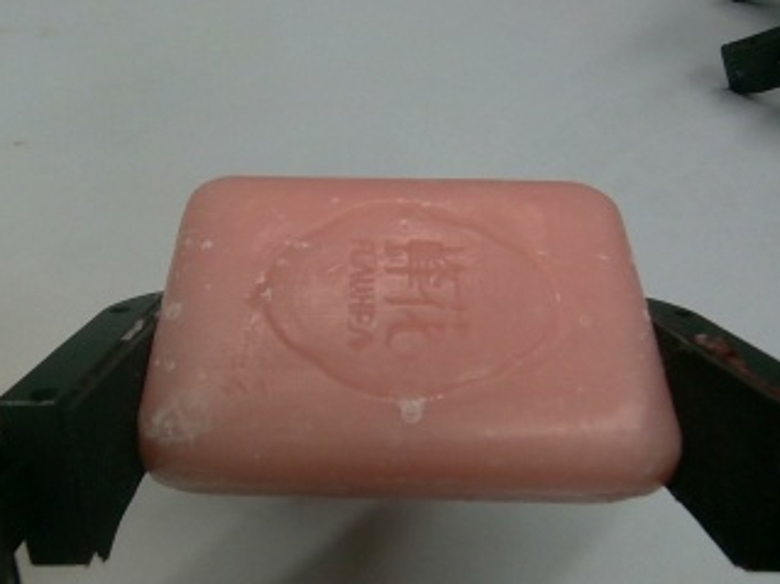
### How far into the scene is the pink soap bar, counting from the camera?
~0.074 meters

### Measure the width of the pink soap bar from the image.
~0.049 meters

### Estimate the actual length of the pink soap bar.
~0.072 meters

